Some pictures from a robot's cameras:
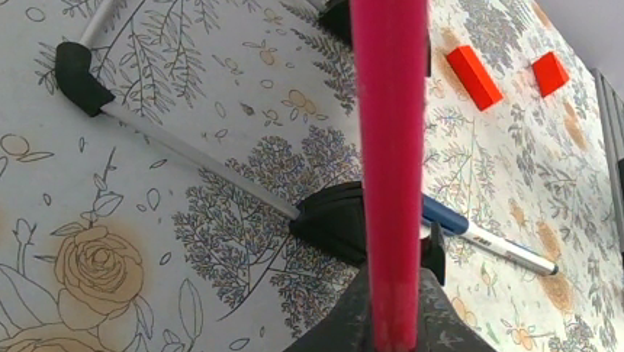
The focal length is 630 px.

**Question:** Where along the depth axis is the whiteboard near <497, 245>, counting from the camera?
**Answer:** 0.358 m

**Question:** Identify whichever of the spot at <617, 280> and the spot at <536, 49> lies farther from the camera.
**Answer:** The spot at <536, 49>

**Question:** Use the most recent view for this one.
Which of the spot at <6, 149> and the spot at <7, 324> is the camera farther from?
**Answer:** The spot at <6, 149>

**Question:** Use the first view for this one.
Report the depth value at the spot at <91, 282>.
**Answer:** 0.190 m

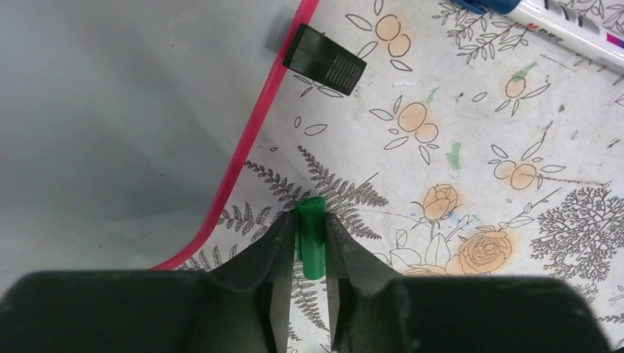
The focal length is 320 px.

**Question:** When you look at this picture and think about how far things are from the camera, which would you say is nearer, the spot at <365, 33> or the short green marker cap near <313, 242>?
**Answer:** The spot at <365, 33>

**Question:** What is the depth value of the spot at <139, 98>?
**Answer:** 0.080 m

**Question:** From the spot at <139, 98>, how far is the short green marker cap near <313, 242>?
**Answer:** 0.093 m

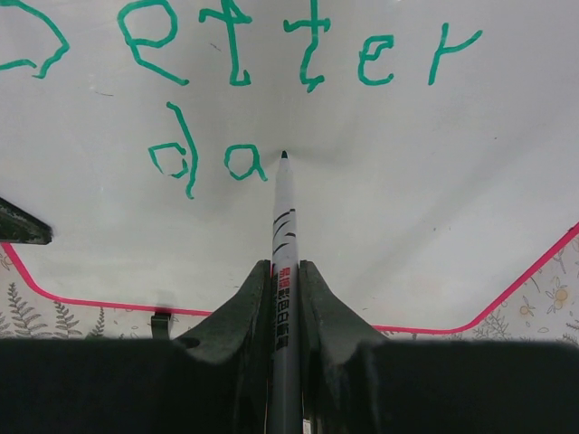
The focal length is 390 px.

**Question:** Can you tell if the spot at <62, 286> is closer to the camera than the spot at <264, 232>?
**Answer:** No

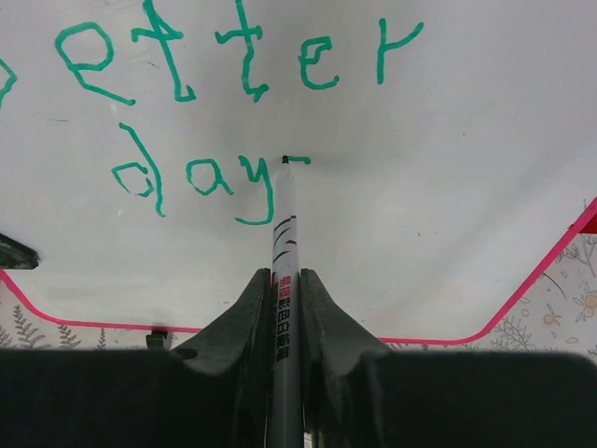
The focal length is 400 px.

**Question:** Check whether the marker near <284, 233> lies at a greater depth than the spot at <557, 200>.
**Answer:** No

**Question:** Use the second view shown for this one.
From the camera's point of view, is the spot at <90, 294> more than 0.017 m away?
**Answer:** Yes

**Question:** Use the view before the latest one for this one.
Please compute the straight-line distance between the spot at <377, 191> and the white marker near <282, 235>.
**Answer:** 0.086 m

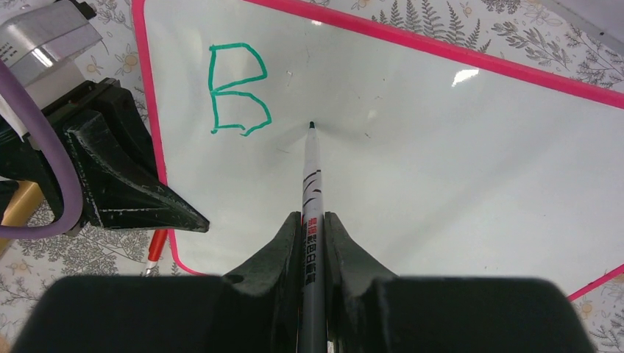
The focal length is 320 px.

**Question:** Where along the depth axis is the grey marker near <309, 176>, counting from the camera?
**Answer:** 0.149 m

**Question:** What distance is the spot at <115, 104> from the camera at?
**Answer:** 0.213 m

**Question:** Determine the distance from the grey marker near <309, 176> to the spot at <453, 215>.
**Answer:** 0.122 m

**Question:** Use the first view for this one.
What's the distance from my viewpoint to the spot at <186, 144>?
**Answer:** 0.241 m

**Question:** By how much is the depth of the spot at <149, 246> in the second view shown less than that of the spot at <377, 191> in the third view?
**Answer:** 0.097 m

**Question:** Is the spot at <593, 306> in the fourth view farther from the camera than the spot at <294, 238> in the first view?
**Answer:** Yes

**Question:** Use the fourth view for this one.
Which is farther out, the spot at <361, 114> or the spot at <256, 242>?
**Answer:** The spot at <256, 242>

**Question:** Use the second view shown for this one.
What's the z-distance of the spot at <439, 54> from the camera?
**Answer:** 0.124 m

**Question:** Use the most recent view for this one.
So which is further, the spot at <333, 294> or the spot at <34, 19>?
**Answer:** The spot at <34, 19>

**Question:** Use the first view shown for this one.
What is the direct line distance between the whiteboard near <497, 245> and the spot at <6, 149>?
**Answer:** 0.261 m

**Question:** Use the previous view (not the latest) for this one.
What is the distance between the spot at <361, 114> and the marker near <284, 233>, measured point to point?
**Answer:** 0.064 m

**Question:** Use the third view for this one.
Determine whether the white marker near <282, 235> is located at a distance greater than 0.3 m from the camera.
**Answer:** No

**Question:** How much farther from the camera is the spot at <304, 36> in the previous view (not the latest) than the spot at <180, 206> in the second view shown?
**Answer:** 0.036 m

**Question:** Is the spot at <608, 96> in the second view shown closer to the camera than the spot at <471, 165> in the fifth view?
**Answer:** Yes

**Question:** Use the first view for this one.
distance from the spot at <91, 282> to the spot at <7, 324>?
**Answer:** 0.025 m

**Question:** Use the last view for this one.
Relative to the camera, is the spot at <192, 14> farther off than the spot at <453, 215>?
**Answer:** No

